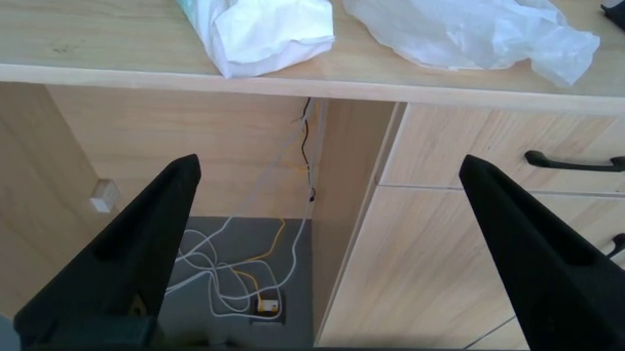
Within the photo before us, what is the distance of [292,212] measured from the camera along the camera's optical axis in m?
1.300

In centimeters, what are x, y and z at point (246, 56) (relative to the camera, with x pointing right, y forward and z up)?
(-5.6, 28.8, 10.1)

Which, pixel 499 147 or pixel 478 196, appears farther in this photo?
pixel 499 147

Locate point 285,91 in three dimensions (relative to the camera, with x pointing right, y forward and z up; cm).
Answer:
(-2.5, 30.7, 7.6)

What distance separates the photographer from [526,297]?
93mm

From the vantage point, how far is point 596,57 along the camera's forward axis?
396 millimetres

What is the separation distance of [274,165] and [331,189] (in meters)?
0.364

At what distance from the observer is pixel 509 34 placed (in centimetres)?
26.8

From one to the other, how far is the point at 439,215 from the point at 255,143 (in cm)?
66.9

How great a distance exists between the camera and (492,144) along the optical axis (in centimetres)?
38.3

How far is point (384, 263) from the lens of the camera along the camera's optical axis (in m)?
0.594

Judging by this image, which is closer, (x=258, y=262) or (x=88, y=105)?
(x=88, y=105)

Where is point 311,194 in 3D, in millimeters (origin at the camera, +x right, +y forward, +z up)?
(-2, 1188, -66)

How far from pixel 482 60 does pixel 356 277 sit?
453mm

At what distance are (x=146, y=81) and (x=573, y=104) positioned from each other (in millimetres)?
404

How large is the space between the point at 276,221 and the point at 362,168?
0.865 meters

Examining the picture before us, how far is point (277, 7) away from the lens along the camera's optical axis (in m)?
0.284

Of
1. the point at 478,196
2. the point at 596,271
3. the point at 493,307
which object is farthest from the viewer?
the point at 493,307

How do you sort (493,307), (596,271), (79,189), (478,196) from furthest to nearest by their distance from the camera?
(79,189) → (493,307) → (478,196) → (596,271)

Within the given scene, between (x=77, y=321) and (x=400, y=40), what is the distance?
34.0cm

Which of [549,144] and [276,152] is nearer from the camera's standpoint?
[549,144]

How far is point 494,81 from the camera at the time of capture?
32.8cm

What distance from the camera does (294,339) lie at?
1.073 m
